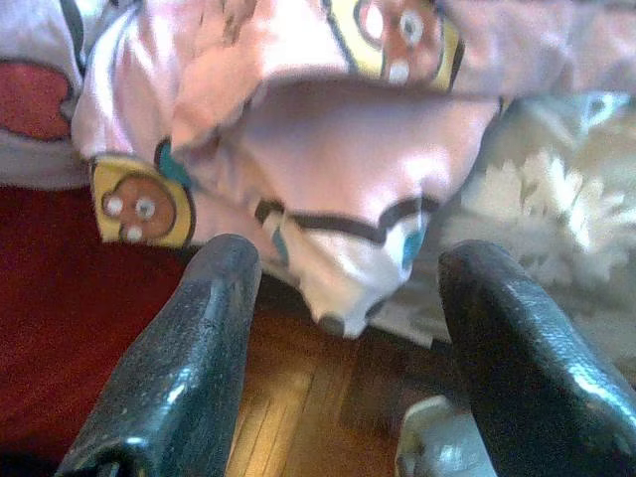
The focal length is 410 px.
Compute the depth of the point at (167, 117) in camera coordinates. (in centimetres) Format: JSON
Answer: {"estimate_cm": 25.6}
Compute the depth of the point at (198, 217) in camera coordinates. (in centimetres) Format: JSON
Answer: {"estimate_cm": 29.3}
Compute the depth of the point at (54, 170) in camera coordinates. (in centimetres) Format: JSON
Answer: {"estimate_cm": 32.1}
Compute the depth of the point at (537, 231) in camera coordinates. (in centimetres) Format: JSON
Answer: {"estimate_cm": 23.5}
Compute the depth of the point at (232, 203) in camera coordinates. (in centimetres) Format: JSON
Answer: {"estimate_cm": 27.5}
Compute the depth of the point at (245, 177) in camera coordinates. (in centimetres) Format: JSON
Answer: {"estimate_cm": 24.0}
